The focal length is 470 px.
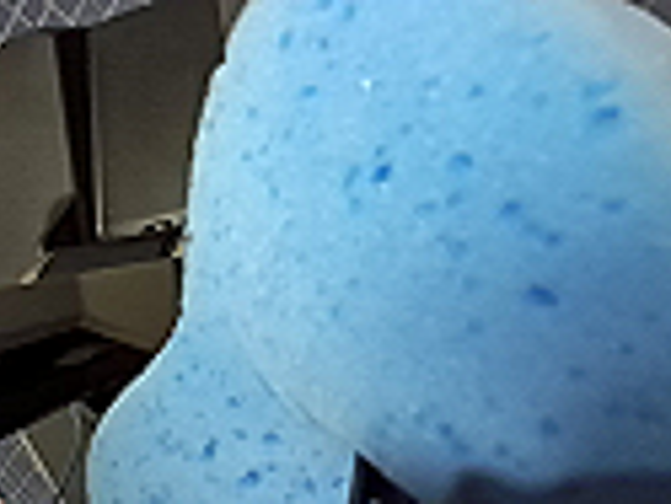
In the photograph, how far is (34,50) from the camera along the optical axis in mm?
496

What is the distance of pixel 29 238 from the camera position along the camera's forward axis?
0.501 meters

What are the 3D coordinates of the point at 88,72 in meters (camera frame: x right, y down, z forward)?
(-0.276, -0.202, 0.518)

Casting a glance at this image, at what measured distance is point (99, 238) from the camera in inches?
19.54

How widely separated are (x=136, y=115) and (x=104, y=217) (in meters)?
0.117

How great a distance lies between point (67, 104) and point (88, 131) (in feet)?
0.109

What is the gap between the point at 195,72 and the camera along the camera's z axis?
0.489m

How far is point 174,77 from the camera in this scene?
49.6 cm

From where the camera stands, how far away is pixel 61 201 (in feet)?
1.596

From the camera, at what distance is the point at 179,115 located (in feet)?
1.611

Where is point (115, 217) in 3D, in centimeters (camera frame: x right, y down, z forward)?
(-24.1, -3.8, 50.8)

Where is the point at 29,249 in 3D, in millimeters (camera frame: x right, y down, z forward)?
(-333, -3, 501)

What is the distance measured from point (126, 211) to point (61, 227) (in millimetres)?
65

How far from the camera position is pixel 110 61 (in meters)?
0.522

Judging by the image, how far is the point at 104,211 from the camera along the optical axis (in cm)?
50.7
